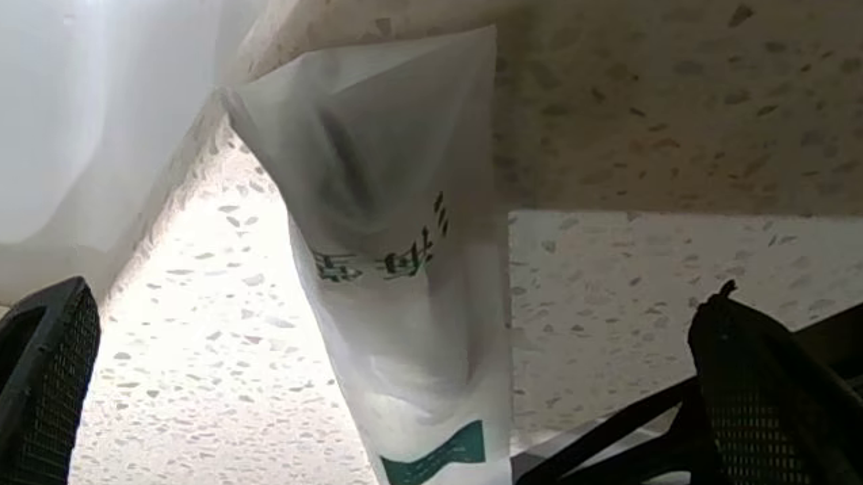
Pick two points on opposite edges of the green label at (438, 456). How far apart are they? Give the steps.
True size ≈ 2.7 cm
Endpoints: (387, 476), (483, 440)
Apparent size = √((483 − 387)² + (476 − 440)²) = 103 px
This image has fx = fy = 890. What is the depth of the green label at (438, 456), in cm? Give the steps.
Distance = focal length × true size / apparent size = 890 × 2.7 / 103 = 23.3 cm
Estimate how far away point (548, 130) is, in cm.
13.2
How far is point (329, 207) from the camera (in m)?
0.116
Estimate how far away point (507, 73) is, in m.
0.122
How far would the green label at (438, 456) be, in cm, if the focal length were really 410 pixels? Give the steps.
Distance = focal length × true size / apparent size = 410 × 2.7 / 103 = 10.7 cm
